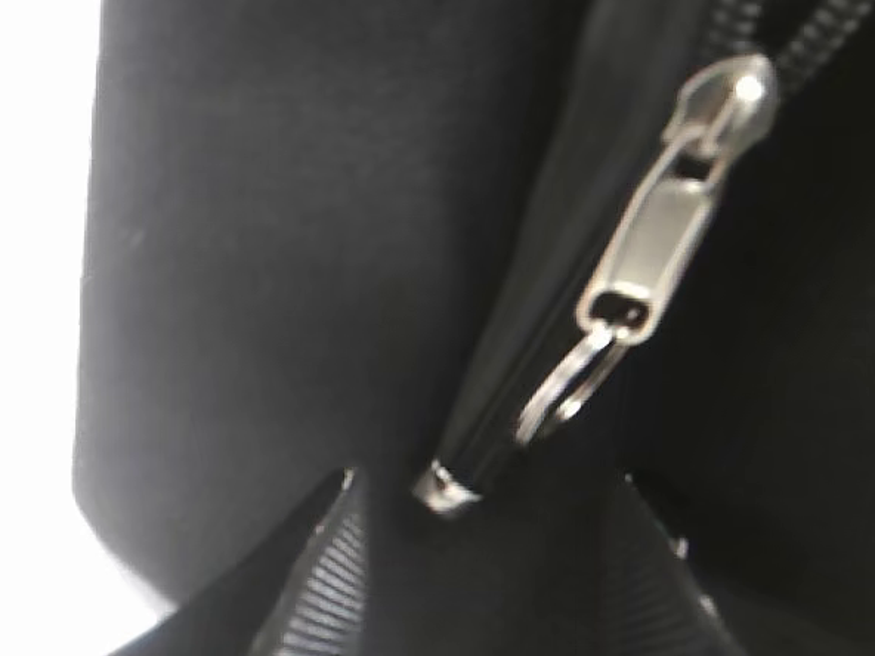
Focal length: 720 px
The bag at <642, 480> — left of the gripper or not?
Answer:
no
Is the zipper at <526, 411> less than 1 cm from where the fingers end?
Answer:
no
